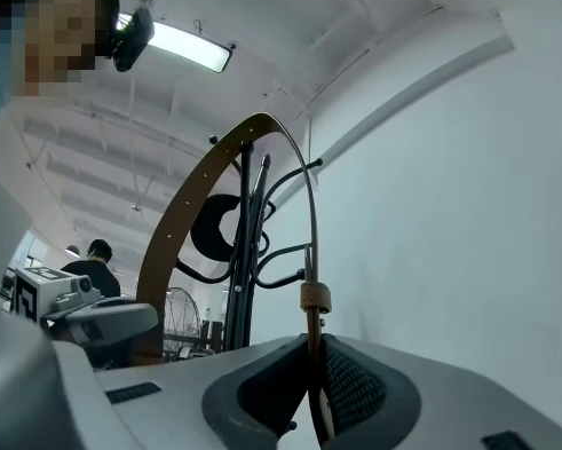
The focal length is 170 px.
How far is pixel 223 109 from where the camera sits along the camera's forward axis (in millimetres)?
2079

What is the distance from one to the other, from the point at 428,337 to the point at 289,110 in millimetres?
2280

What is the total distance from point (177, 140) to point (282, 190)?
2.200 meters

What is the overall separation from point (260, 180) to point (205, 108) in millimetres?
2345

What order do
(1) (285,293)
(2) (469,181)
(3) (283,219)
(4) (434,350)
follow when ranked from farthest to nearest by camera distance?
(3) (283,219)
(1) (285,293)
(2) (469,181)
(4) (434,350)

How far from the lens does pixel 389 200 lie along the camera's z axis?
51.8 centimetres

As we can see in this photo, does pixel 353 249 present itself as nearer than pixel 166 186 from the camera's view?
Yes

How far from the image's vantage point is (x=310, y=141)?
4.006 ft

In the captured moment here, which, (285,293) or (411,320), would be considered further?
(285,293)

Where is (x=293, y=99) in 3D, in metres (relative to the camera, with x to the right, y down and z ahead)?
(0.084, -1.308, 1.632)

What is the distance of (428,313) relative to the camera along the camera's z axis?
28.1cm

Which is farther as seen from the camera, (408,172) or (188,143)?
(188,143)

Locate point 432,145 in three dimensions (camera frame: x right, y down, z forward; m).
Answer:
(0.493, -0.292, 0.435)

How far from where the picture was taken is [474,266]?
22.9 centimetres

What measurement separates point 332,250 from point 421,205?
0.374 m

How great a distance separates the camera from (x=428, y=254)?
1.113ft

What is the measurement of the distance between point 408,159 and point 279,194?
942 millimetres

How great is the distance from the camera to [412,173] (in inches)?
18.57

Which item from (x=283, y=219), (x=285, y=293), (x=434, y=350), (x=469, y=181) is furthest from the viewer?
(x=283, y=219)

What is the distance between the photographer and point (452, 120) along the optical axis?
382mm

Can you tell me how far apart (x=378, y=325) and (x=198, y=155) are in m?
2.963

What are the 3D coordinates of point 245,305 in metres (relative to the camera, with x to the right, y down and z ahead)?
(-0.071, 0.149, 0.308)

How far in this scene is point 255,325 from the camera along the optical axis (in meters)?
1.021
